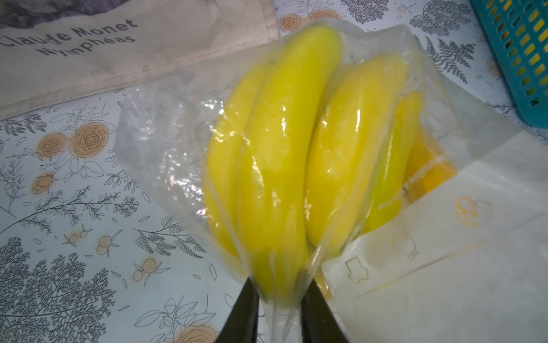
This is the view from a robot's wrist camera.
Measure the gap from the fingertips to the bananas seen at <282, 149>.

About 6.1 cm.

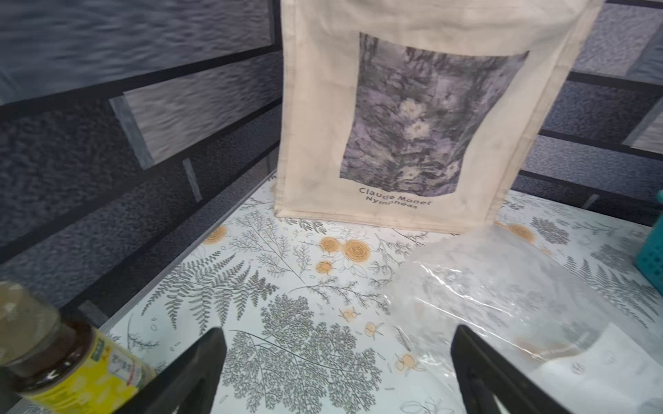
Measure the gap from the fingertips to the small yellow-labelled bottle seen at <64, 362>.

About 16.4 cm.

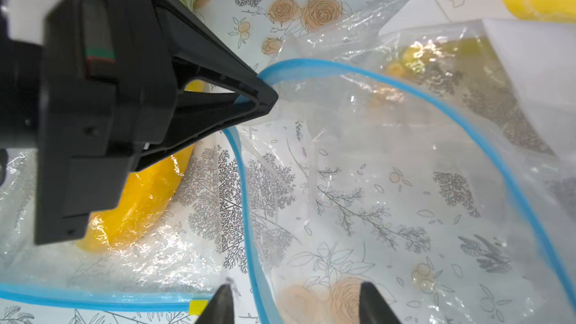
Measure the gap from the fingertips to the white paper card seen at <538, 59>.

About 12.6 cm.

